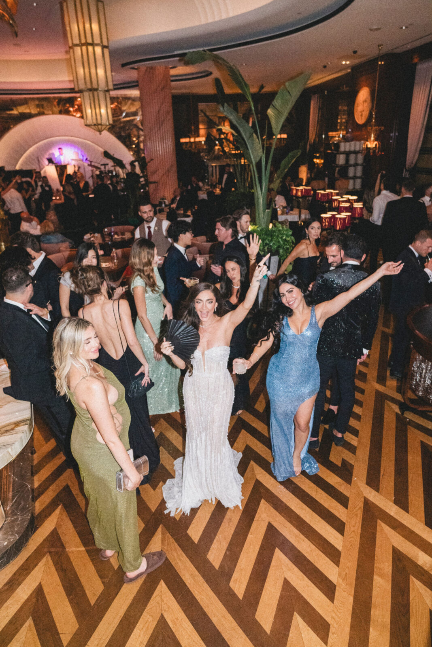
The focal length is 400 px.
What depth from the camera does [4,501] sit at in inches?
119

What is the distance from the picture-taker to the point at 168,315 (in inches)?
152

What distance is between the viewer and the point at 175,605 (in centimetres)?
235

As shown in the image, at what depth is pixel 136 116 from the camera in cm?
1811

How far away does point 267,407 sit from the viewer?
13.5ft

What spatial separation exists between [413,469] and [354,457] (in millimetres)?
454

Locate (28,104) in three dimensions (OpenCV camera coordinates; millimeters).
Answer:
(-7117, -8291, 15234)

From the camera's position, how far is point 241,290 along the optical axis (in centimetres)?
388

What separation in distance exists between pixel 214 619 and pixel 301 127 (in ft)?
56.4

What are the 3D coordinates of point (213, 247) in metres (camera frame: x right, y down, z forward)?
(-0.03, -1.17, 6.22)

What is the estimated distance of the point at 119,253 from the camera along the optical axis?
625cm

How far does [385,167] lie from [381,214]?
354 cm

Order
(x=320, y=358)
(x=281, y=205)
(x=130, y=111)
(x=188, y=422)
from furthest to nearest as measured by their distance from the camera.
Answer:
(x=130, y=111), (x=281, y=205), (x=320, y=358), (x=188, y=422)

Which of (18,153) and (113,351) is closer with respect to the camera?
(113,351)

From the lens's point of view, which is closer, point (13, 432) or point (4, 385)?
point (13, 432)

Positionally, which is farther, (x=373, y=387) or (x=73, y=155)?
(x=73, y=155)

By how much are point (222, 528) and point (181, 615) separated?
2.04 ft

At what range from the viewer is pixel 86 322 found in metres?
2.06

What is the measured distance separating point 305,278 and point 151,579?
136 inches

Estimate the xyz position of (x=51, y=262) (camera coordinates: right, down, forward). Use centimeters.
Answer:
(-160, -60, 391)

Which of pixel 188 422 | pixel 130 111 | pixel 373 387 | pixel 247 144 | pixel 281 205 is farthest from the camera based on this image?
pixel 130 111

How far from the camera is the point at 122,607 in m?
2.35

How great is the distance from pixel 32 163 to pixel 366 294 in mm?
16301
